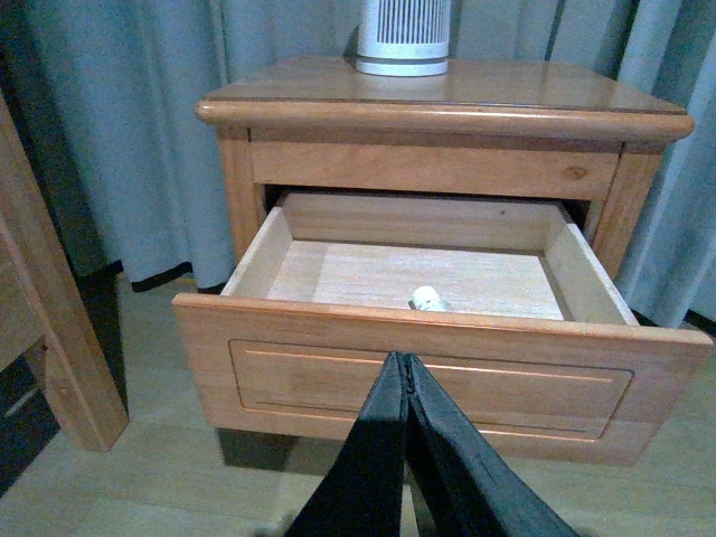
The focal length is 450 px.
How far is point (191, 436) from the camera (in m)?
0.71
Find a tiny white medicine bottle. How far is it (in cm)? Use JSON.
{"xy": [425, 299], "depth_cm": 47.8}
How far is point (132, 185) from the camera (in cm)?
88.9
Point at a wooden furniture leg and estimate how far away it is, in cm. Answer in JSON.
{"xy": [55, 326], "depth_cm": 56.0}
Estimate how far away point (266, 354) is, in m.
0.35
